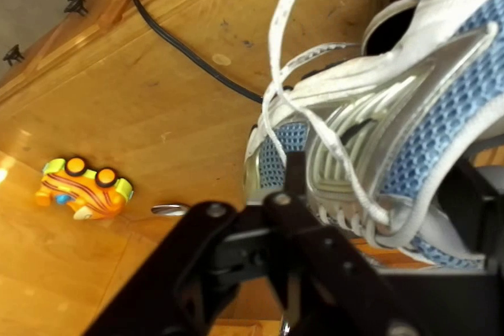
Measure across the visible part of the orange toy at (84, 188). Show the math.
Actual size ≈ 7.6 cm
Endpoints: (74, 219), (92, 169)
Apparent size = √((92 - 74)² + (219 - 169)²) = 53 px
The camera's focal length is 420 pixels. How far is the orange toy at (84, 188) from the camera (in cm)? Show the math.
Depth = focal length × actual size / apparent size = 420 × 7.6 / 53 = 60.2 cm
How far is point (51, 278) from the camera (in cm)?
65.5
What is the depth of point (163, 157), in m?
0.556
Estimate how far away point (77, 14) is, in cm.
56.5
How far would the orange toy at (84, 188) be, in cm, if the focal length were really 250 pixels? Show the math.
Depth = focal length × actual size / apparent size = 250 × 7.6 / 53 = 35.8 cm
